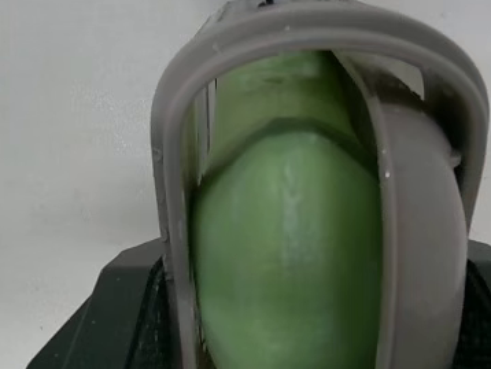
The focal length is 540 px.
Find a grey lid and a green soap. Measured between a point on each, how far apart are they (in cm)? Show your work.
Grey lid: at (429, 141), depth ≈ 6.4 cm
Green soap: at (287, 231), depth ≈ 6.2 cm
Difference in the image plane ≈ 2.0 cm
Depth difference = 6.4 - 6.2 = 0.2 cm
Total distance = √(difference in the image plane² + depth difference²) = √(2.0² + 0.2²) = 2.0 cm
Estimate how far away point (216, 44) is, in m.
0.066
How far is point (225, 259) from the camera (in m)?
0.066
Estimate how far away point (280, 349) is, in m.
0.065
